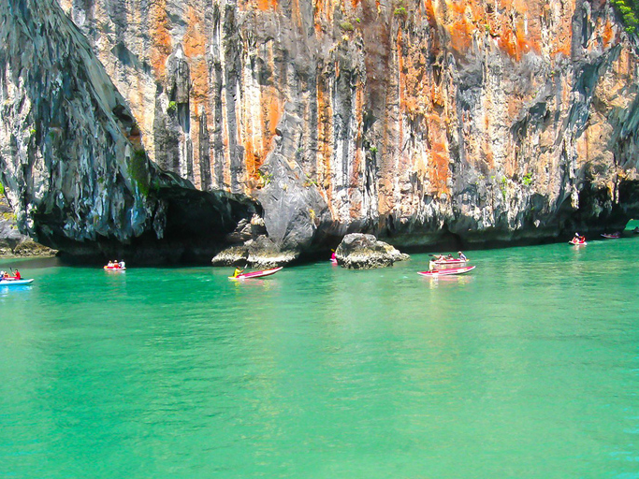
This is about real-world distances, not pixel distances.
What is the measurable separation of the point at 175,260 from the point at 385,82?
17.9m

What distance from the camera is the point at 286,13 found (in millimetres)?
34590

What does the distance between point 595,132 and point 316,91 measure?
80.6ft

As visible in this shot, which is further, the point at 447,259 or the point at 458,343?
the point at 447,259

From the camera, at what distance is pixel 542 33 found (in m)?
44.0

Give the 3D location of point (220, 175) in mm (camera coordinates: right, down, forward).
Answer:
(-5565, -3600, 34372)

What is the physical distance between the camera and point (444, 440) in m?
11.7

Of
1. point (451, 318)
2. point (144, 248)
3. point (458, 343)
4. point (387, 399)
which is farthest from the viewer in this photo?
point (144, 248)

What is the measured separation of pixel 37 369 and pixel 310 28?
25.6 m

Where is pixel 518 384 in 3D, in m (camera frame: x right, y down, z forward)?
(4.72, 3.44, 14.31)

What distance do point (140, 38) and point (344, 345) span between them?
74.8 ft

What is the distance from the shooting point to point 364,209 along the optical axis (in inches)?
1486

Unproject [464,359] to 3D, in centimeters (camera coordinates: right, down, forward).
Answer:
(393, 326, 1641)

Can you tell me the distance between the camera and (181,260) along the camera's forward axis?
133ft

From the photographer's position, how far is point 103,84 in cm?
3277

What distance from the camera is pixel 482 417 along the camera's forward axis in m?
12.6

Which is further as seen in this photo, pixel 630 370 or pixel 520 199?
pixel 520 199

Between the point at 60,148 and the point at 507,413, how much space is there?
29.3 metres

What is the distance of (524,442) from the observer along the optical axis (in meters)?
11.5

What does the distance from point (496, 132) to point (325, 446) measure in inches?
1418

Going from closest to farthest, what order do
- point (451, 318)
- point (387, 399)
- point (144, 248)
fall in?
point (387, 399) → point (451, 318) → point (144, 248)

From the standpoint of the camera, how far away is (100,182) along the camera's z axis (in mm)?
35111

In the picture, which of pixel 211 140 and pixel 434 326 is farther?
pixel 211 140
